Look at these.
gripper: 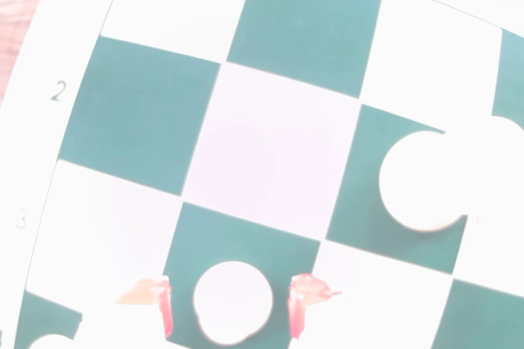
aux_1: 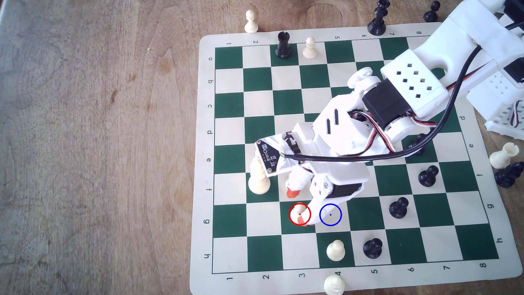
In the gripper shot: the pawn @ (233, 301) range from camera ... 128 mm
